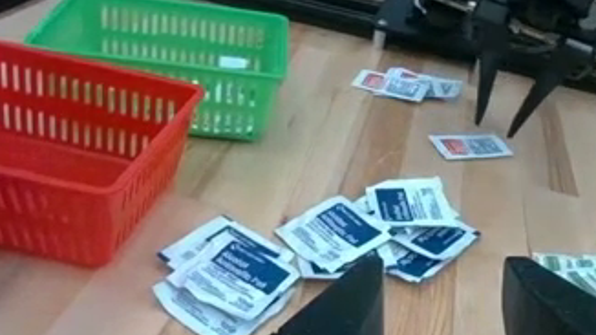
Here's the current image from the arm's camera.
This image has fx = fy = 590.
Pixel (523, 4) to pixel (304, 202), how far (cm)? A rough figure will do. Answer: 20cm
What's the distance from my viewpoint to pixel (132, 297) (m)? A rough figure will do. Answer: 0.29m
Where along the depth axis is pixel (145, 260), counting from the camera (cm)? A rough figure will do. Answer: 31cm
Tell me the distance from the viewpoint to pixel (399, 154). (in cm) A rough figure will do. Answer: 43cm
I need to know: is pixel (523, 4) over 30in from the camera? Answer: no
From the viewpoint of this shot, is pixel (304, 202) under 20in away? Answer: yes
